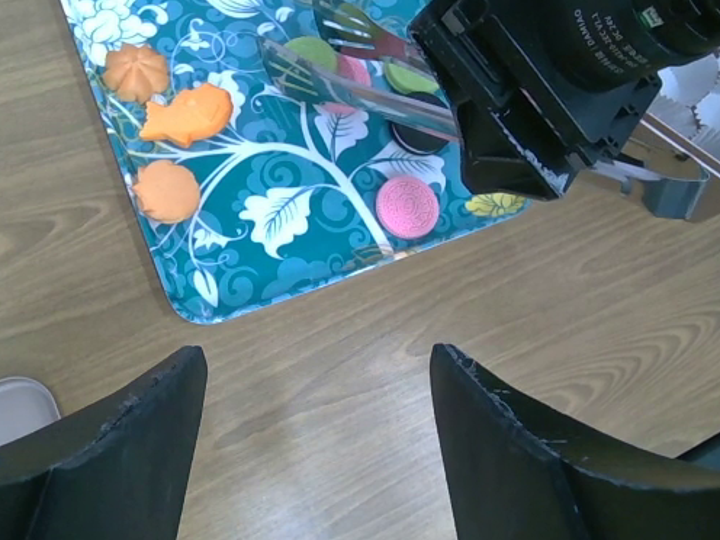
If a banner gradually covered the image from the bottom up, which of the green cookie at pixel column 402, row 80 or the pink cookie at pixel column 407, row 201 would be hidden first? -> The pink cookie.
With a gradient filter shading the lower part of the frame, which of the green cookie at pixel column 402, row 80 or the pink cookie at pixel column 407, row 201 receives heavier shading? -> The pink cookie.
